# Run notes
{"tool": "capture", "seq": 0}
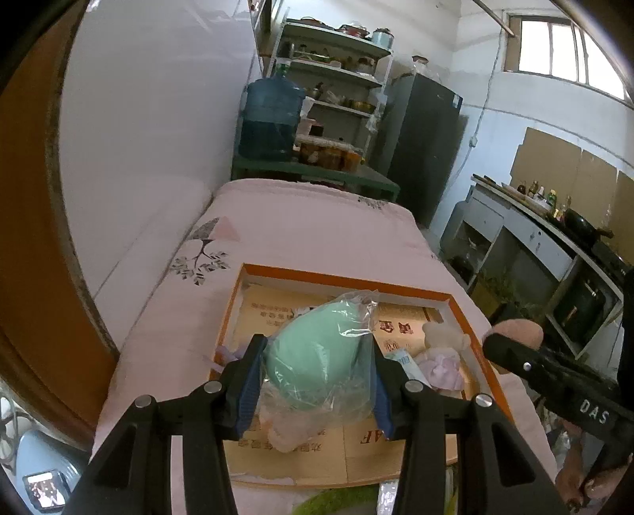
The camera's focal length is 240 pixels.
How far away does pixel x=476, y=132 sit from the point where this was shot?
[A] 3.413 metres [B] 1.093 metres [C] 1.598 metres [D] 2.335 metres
[C]
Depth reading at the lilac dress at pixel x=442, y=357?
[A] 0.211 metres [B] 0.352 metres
[A]
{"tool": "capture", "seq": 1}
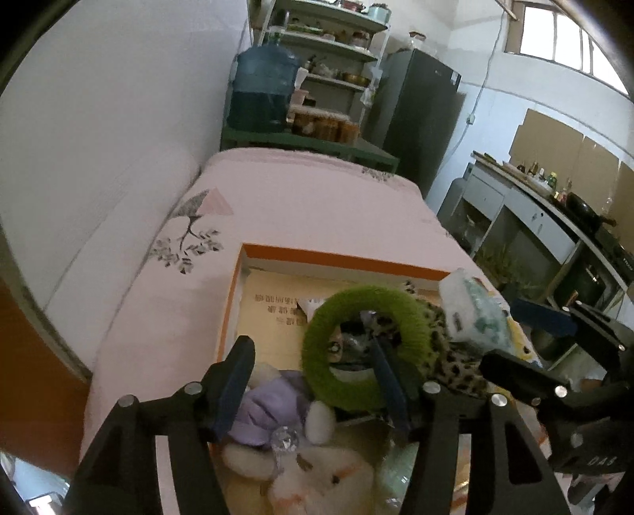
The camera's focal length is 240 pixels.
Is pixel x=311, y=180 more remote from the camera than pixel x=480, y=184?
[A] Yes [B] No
[B]
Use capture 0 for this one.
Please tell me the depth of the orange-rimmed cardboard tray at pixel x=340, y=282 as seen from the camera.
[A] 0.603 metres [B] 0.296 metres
[B]
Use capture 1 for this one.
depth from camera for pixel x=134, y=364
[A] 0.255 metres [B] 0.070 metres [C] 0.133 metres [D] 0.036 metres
[C]
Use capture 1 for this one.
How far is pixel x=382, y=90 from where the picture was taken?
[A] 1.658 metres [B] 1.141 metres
[A]
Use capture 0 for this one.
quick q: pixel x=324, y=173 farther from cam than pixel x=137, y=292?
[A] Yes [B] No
[A]
